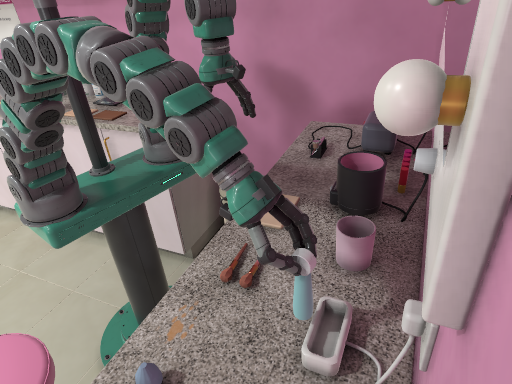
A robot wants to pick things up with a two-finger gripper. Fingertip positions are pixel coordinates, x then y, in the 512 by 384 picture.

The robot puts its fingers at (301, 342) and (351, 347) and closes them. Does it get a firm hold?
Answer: Yes

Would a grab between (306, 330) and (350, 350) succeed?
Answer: Yes

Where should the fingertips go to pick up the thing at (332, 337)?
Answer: [[305, 330], [352, 345]]

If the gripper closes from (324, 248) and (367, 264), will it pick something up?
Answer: No

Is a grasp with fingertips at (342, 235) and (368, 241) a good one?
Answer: No

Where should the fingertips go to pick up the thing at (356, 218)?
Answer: [[333, 235], [377, 240]]

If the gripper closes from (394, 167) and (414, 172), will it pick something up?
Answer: Yes

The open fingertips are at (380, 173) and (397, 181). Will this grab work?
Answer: No

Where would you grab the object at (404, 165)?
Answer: [[396, 172], [412, 174]]

